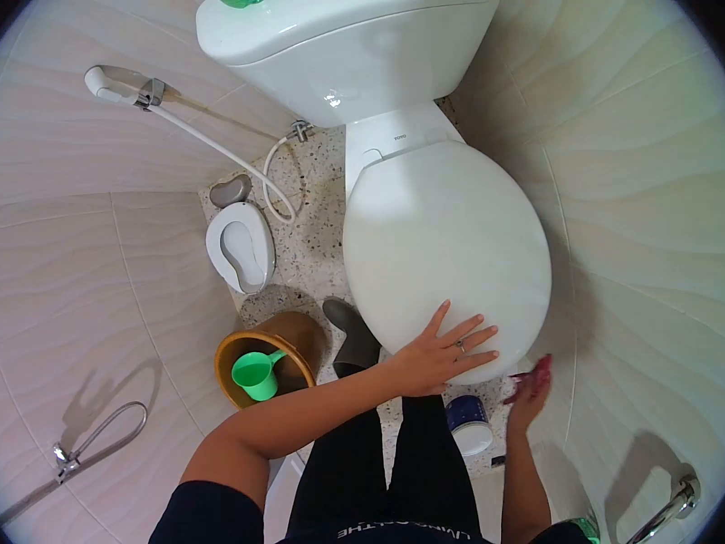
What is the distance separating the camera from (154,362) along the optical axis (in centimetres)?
59.7

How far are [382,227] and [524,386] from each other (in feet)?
1.381

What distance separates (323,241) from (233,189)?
415 millimetres

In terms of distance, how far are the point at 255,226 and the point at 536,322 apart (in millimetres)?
919

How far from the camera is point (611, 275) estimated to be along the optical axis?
0.992 feet

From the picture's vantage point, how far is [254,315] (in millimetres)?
1069

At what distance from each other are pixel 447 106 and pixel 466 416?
1.124 meters

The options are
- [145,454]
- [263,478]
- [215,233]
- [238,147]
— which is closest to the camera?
[263,478]

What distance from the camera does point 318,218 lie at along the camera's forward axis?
3.177 feet

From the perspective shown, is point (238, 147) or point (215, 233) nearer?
point (238, 147)

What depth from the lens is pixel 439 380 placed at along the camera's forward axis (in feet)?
1.159

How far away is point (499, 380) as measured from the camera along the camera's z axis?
1.005 m

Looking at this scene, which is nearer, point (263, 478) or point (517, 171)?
point (263, 478)

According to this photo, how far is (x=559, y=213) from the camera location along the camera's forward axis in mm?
420

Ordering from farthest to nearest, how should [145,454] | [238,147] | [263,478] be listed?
[238,147] > [145,454] > [263,478]

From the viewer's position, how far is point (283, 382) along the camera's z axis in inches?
35.59

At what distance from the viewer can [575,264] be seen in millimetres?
410

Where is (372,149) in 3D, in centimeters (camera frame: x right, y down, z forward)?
(2.2, -25.0, 53.2)

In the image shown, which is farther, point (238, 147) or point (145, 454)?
point (238, 147)

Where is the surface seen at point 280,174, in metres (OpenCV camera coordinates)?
(-0.295, -0.355, 0.937)

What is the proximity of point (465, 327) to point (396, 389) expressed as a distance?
128 mm

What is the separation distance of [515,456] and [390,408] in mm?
765

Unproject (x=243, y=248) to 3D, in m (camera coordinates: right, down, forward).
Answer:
(-0.443, -0.091, 0.974)
